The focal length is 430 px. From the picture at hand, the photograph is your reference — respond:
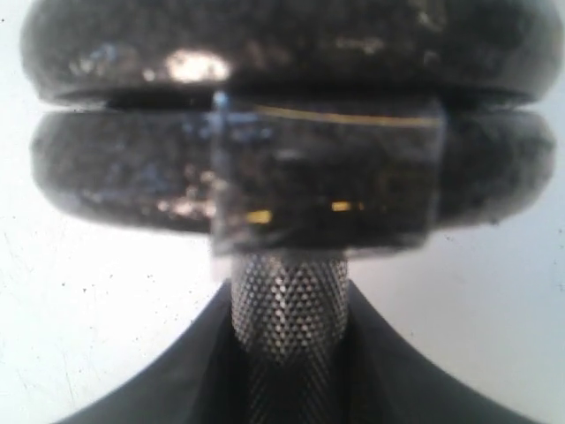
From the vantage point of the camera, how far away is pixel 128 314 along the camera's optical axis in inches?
7.37

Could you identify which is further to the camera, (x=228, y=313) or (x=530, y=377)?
(x=530, y=377)

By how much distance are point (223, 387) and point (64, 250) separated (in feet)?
0.491

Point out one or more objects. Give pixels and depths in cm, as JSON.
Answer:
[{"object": "bar", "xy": [290, 296], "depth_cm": 7.9}]

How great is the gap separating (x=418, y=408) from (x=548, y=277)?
114 millimetres

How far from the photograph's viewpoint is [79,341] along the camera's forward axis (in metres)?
0.191

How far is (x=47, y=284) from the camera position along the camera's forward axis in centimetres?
19.7

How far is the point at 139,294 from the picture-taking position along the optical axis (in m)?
0.186

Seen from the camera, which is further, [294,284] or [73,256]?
[73,256]

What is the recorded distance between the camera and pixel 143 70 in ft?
0.197

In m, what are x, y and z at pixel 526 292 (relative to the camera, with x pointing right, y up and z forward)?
(0.085, -0.035, 0.151)

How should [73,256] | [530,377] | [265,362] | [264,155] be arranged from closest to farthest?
[264,155], [265,362], [530,377], [73,256]

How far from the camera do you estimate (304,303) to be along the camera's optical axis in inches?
3.12

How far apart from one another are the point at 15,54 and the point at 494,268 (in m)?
0.235

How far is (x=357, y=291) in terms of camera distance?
10.5cm

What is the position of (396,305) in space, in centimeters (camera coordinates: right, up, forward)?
(4.3, -4.2, 16.3)

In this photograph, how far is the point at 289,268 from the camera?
0.257 feet
